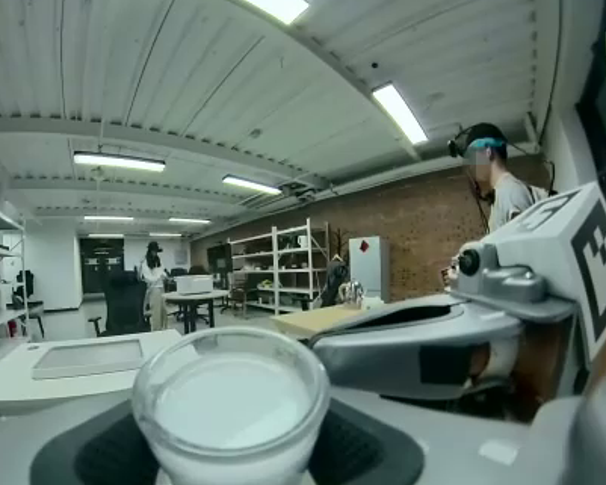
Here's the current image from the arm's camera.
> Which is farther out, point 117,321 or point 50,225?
Point 50,225 sits farther back.
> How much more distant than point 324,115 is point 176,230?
The gap is 208 cm.
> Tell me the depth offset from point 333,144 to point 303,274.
About 132 cm further away.
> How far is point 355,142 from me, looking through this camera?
262 cm or so.
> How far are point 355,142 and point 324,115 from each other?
Looks like 66 cm.
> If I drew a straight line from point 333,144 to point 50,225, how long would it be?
That's roughly 550 cm.
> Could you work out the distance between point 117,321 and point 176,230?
My estimate is 313 cm.
